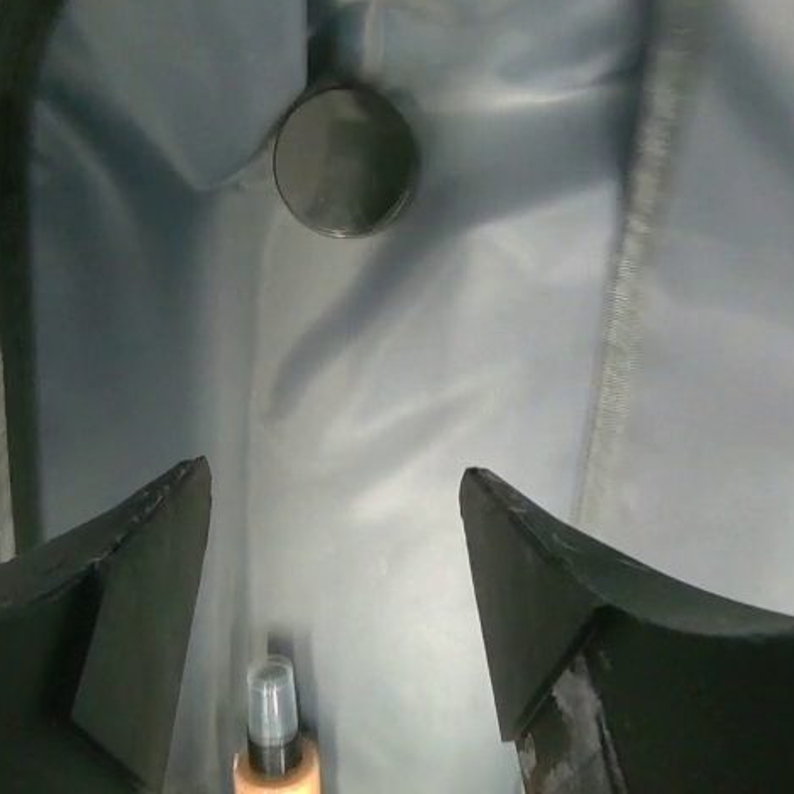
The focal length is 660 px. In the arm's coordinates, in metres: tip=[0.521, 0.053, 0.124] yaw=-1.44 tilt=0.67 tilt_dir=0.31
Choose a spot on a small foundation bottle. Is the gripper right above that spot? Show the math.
Small foundation bottle: at (280, 760)
Where the gripper would land: (380, 389)
Error right in the picture ≈ -0.035 m
Error up in the picture ≈ -0.153 m
Picture right, in the arm's axes = (cos(yaw), sin(yaw)) = (cos(-1.44), sin(-1.44)) = (0.130, -0.991)
Picture up, in the arm's axes = (-sin(yaw), cos(yaw)) = (0.991, 0.130)
Move = error right × picture right + error up × picture up = -0.035 × (0.130, -0.991) + (-0.153) × (0.991, 0.130) = (-0.156, 0.015) m
Goal = tip + move = (0.521, 0.053) + (-0.156, 0.015) = (0.365, 0.068) m
Length of the move = √((-0.156)² + 0.015²) = 0.157 m
Lined up (within 0.02 m)? 0.157 ≥ 0.02, so no
